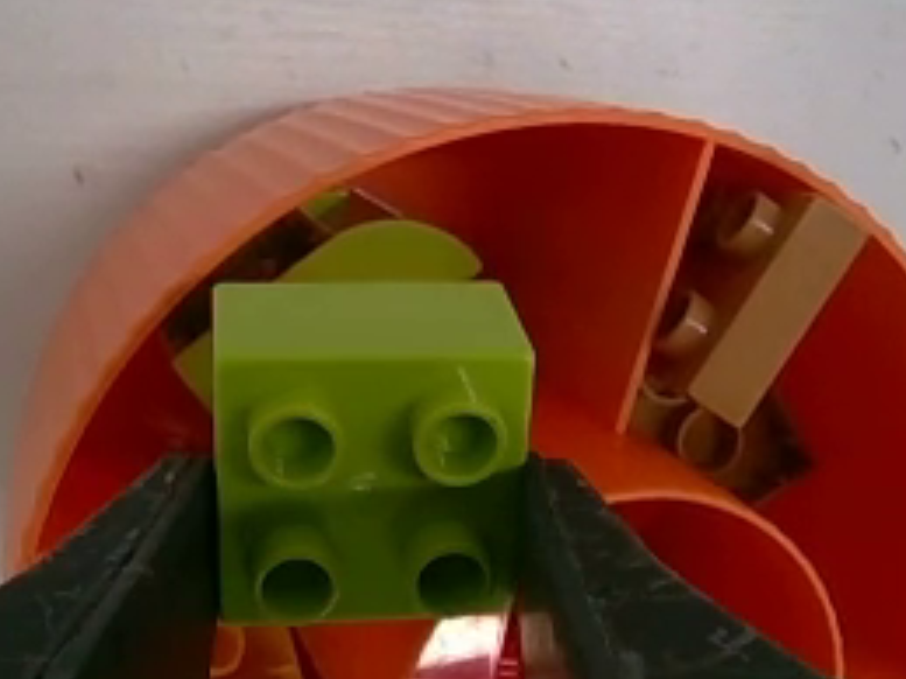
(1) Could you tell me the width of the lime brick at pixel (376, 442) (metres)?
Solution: 0.031 m.
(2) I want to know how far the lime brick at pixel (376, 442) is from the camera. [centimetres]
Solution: 13.9 cm.
